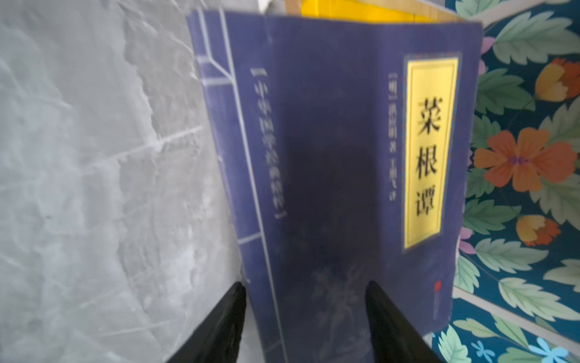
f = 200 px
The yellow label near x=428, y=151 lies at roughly 11.2 cm from the camera.
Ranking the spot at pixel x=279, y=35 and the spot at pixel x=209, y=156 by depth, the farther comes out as the spot at pixel x=209, y=156.
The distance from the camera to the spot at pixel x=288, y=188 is 8.1 cm.
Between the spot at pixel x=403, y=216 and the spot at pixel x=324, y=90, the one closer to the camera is the spot at pixel x=324, y=90.
